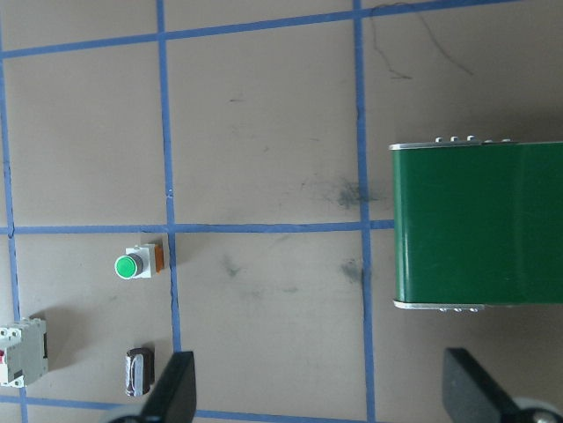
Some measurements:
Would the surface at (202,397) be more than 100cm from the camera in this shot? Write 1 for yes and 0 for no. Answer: 0
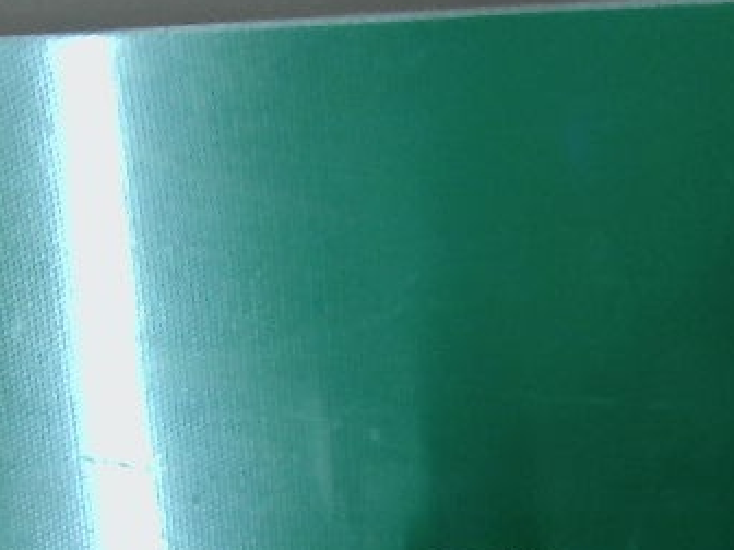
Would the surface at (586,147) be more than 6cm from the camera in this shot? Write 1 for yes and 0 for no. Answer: 1
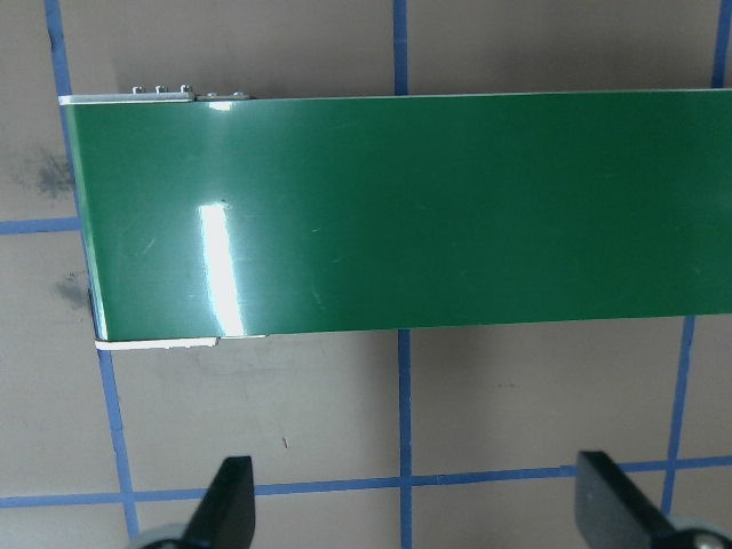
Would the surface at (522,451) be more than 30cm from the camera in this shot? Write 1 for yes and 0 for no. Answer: 1
